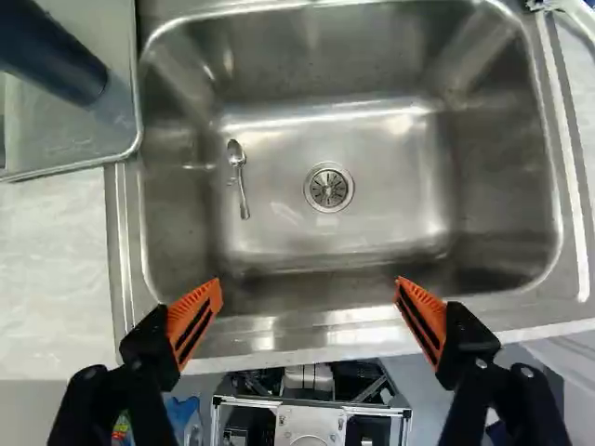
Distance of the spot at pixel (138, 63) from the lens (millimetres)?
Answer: Roughly 289 mm from the viewpoint.
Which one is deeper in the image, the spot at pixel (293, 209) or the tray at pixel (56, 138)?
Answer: The spot at pixel (293, 209).
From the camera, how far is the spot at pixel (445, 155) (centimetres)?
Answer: Estimated at 43.6 cm.
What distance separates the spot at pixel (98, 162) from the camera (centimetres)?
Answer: I'd say 29.5 cm.
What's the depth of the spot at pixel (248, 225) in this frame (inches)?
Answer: It's roughly 18.5 in from the lens.
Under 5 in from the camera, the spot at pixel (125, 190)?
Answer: No
